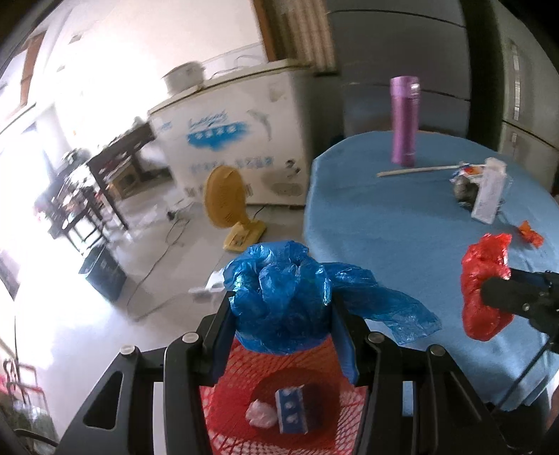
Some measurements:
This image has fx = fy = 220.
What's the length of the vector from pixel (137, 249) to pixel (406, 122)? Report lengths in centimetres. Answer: It's about 184.2 cm.
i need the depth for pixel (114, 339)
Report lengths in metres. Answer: Estimated at 0.875 m.
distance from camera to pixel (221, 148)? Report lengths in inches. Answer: Looks like 48.6 in.
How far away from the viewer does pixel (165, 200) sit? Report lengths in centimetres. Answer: That's 201.2 cm.
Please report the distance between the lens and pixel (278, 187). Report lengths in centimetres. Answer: Approximately 130.4 cm.
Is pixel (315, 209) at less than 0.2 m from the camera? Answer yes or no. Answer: No
